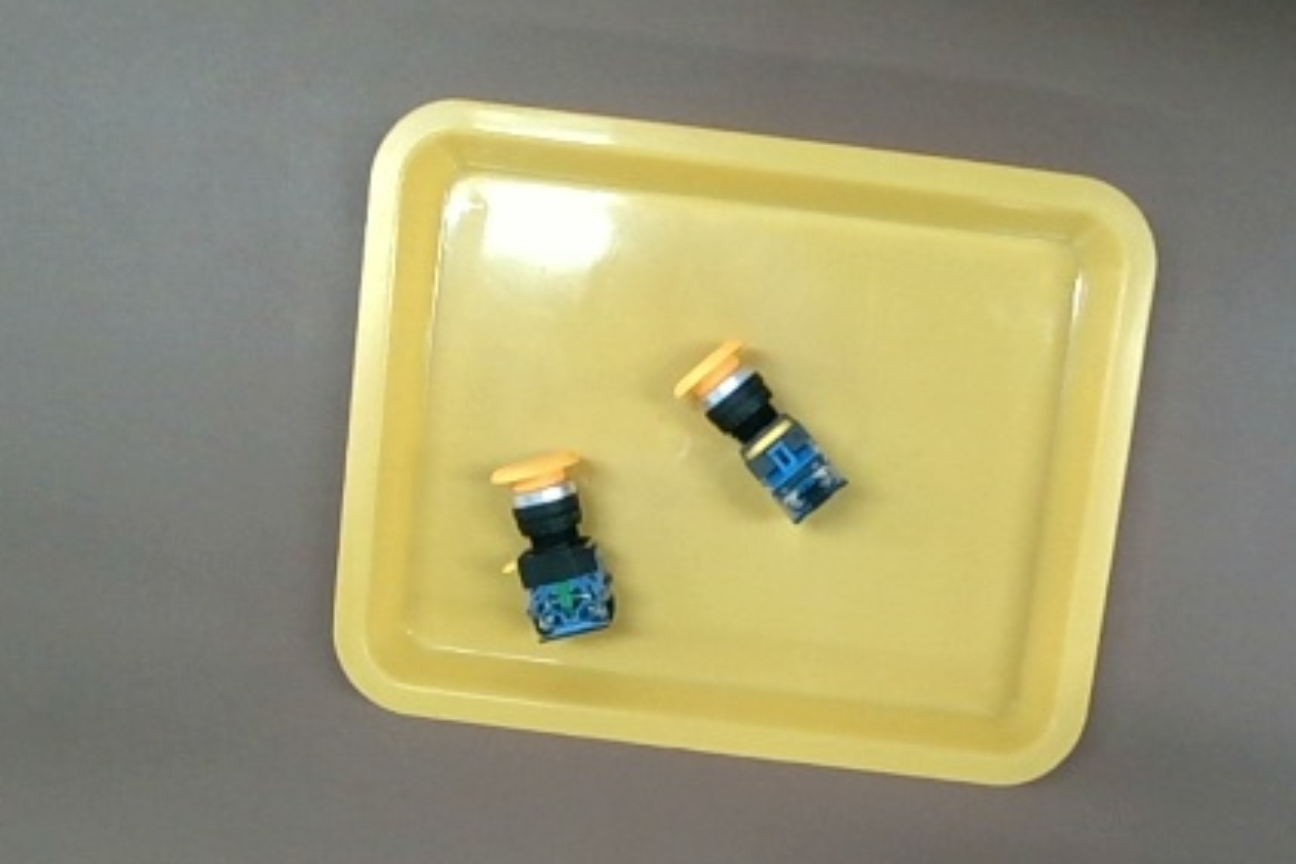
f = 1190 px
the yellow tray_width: 13.2 in
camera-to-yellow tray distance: 20.8 in
